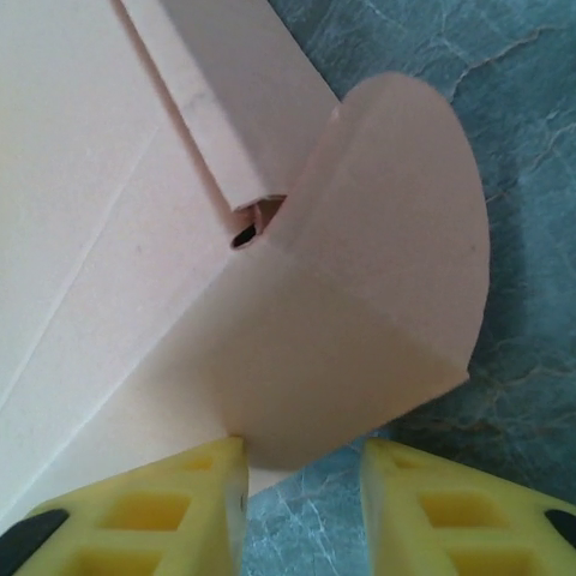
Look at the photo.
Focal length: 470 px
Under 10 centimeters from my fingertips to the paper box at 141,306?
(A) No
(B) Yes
(B)

